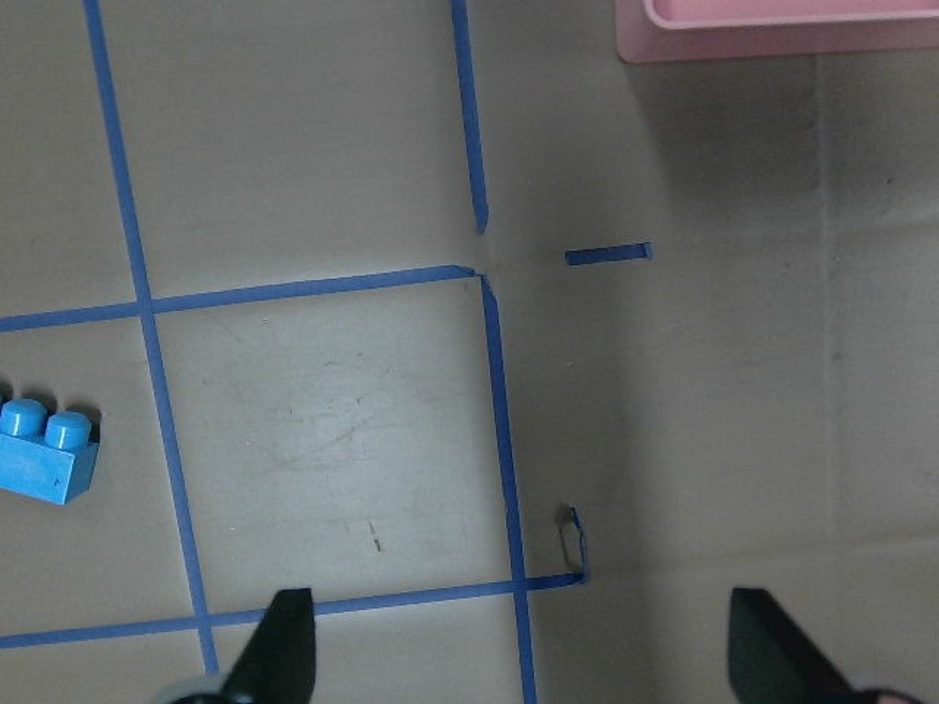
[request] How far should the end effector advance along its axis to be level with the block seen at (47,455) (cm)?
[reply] 29.6 cm
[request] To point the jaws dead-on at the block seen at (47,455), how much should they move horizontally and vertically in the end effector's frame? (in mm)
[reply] 305 mm left, then 45 mm down
